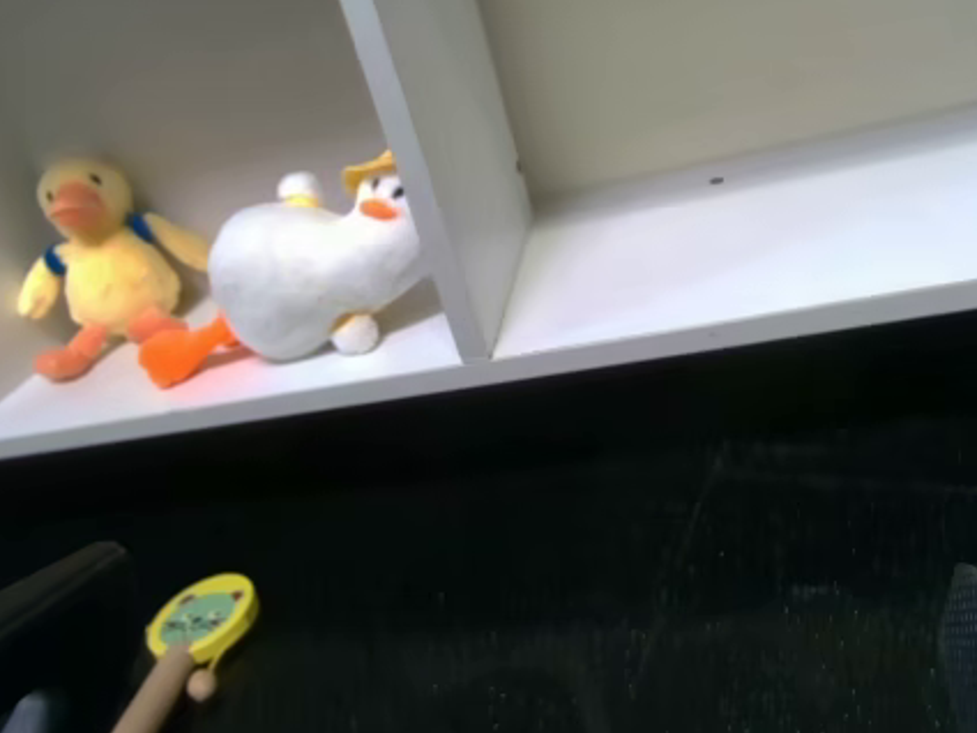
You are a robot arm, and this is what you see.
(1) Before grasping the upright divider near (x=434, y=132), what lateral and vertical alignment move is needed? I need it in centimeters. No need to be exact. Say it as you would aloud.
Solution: three centimetres to the left; zero centimetres up
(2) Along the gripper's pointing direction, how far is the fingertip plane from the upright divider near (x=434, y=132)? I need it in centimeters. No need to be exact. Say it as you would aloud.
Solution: twenty-three centimetres
